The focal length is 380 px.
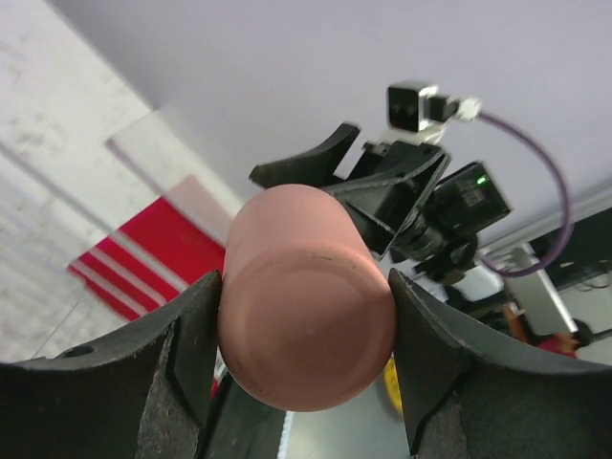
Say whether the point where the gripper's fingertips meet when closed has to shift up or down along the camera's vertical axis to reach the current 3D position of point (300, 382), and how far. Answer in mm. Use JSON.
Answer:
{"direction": "down", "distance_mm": 32}

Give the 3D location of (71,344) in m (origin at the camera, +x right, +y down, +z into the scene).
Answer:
(-0.257, 0.122, 0.396)

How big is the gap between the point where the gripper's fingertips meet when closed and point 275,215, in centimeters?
2.8

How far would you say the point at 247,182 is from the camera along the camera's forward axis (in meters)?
0.827

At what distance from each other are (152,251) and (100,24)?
0.466 metres

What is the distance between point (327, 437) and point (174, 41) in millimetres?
757

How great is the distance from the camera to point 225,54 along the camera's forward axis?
0.686 metres

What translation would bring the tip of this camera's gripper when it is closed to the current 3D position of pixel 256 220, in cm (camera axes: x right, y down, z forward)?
(-2.0, -2.3, 0.0)

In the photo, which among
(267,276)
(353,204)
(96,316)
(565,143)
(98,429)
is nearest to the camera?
(98,429)

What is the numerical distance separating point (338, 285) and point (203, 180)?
2.119 feet

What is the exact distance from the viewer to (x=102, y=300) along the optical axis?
17.58 inches

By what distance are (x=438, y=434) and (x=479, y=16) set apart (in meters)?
0.691

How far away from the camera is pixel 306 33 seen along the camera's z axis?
2.129 feet

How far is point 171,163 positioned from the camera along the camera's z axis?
2.179 feet

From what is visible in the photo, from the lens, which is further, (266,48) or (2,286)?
(266,48)

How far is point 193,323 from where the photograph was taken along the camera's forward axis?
0.102 metres

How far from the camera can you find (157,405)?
7.9cm

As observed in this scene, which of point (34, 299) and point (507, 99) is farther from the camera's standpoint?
point (507, 99)

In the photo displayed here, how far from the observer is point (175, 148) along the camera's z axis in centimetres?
69.6

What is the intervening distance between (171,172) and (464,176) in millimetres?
494

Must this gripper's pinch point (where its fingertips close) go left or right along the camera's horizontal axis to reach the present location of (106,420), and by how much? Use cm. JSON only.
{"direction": "left", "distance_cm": 3.2}

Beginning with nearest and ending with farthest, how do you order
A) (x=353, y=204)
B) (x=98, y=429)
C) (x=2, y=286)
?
1. (x=98, y=429)
2. (x=353, y=204)
3. (x=2, y=286)

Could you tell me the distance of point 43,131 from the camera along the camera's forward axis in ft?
1.626

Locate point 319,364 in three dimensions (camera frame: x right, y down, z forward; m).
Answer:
(0.003, 0.044, 0.123)

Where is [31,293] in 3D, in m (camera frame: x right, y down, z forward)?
(-0.296, 0.066, 0.391)

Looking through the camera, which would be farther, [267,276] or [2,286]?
[2,286]

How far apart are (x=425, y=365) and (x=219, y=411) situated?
47.7cm
